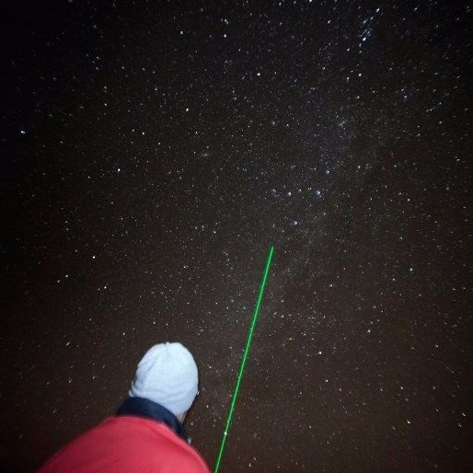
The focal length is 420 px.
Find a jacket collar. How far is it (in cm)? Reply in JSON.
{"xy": [153, 414], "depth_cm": 123.0}
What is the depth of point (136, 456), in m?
1.041
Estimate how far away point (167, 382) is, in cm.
145.8
